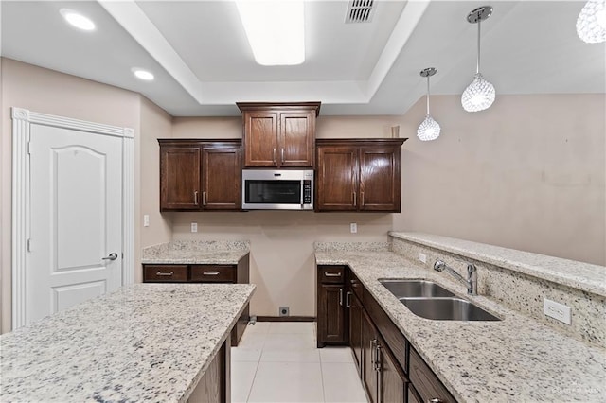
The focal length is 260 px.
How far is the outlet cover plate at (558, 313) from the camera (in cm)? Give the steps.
Edge pixels: (543, 304), (571, 317)
Actual size: about 13.3 cm
Apparent size = sqrt((571 - 543)^2 + (317 - 304)^2) = 31 px
Depth = focal length * actual size / apparent size = 260 * 13.3 / 31 = 111.5 cm
